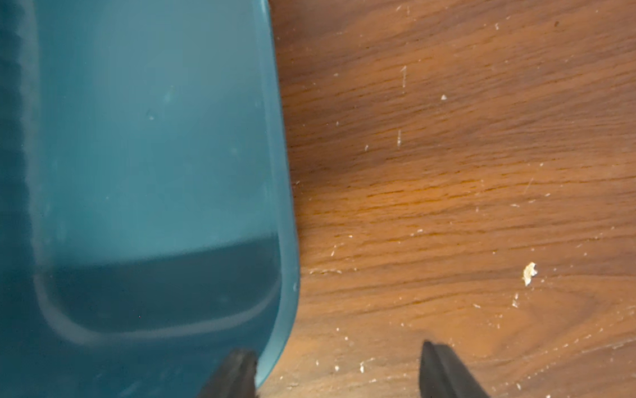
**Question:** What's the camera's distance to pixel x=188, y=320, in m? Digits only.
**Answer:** 0.201

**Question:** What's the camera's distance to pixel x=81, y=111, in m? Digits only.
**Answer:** 0.205

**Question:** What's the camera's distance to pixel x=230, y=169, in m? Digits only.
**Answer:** 0.201

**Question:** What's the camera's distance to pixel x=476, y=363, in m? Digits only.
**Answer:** 0.194

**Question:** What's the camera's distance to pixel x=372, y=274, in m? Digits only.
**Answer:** 0.198

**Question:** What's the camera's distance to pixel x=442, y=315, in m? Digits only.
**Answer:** 0.195

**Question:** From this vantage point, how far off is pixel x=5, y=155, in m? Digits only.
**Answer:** 0.194

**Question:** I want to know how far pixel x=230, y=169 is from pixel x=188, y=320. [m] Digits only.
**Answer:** 0.075

